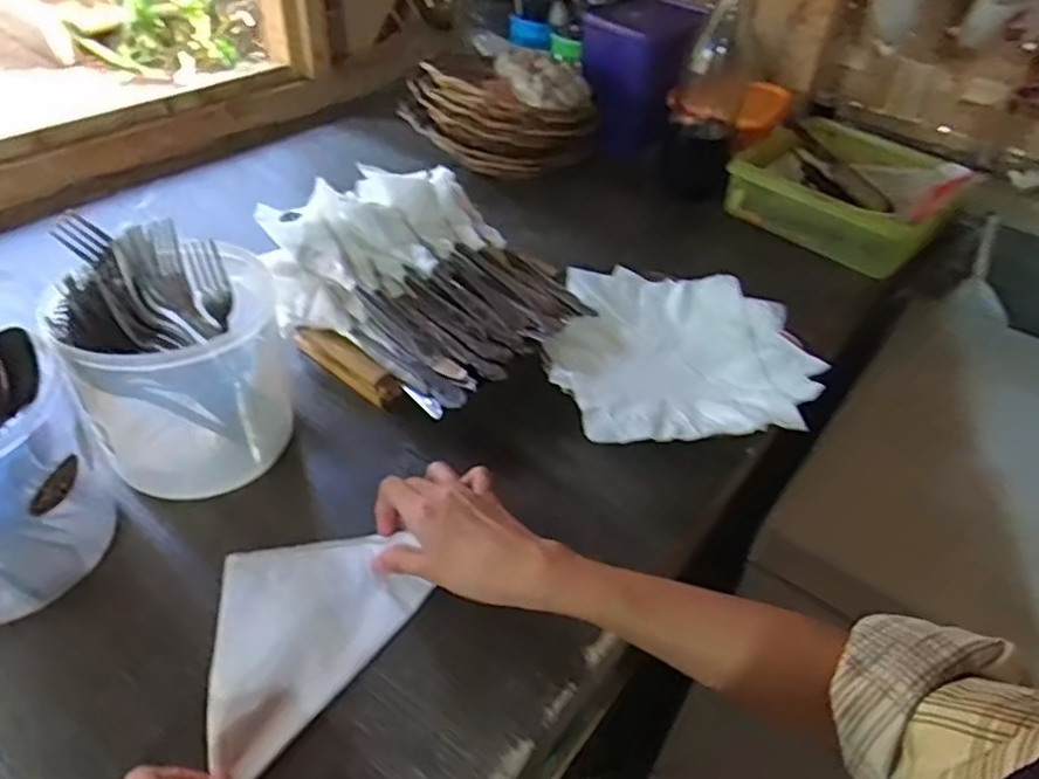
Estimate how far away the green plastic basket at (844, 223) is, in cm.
91.0
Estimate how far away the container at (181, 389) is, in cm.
52.8
